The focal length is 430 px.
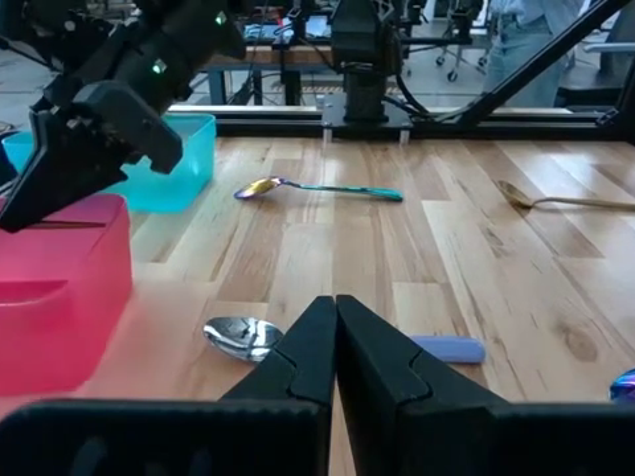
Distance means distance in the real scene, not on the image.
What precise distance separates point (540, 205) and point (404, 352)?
420 mm

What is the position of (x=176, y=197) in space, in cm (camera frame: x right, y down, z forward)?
(-13.8, -3.9, 41.4)

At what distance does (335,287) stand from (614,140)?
1.705ft

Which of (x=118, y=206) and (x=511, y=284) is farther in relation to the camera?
(x=511, y=284)

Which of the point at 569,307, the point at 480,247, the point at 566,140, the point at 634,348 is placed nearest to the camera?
the point at 634,348

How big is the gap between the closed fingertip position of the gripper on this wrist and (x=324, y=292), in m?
0.201

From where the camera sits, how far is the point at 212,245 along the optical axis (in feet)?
1.195

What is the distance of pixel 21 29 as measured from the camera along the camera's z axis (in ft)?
0.744

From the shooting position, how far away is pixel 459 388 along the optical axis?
2.45 inches

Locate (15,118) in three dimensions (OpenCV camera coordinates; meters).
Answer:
(-2.495, -0.988, 3.405)

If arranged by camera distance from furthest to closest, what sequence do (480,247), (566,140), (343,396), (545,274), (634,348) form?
(566,140)
(480,247)
(545,274)
(634,348)
(343,396)

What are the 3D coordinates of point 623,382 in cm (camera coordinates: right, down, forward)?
(16.4, 7.8, 23.4)

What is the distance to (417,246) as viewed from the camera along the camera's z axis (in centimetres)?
36.5

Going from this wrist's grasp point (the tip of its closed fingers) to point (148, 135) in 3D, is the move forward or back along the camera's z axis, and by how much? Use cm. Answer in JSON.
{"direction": "forward", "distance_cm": 11.3}

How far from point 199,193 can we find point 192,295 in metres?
0.173

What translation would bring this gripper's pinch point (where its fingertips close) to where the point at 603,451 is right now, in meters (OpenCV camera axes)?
(0.019, -0.002, -0.073)

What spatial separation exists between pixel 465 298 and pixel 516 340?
4.7 cm

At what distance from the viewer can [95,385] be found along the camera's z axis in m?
0.232

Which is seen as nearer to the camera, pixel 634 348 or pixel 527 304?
pixel 634 348

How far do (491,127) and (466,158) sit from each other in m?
0.095

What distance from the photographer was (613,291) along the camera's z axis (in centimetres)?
31.5

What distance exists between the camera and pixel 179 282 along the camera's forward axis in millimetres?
318

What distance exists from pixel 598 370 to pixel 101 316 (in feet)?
0.954

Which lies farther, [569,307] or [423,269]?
[423,269]

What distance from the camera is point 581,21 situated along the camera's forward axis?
537mm

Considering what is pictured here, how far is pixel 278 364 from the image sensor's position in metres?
0.068

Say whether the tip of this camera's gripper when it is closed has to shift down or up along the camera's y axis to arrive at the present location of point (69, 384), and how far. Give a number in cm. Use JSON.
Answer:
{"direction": "down", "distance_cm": 5.9}
